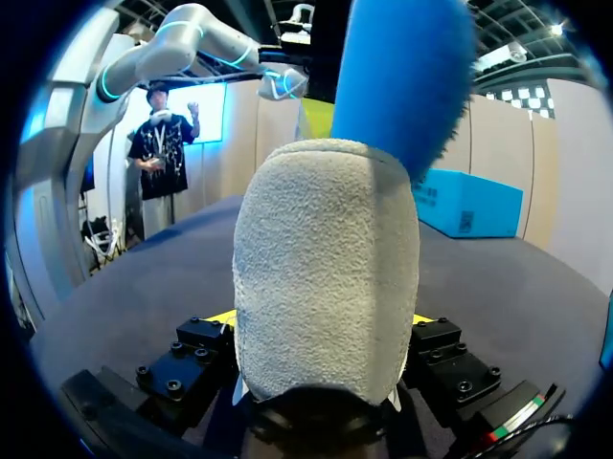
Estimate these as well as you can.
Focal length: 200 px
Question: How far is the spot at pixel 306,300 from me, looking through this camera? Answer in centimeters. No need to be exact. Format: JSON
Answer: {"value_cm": 5}

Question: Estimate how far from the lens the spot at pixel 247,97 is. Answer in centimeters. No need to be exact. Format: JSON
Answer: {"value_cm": 158}

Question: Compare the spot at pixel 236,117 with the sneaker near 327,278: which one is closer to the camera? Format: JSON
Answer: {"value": "sneaker near 327,278"}

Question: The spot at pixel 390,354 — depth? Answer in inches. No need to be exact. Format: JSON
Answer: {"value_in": 2}

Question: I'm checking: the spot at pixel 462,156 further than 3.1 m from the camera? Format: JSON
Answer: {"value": false}

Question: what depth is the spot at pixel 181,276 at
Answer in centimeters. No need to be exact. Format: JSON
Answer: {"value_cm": 20}

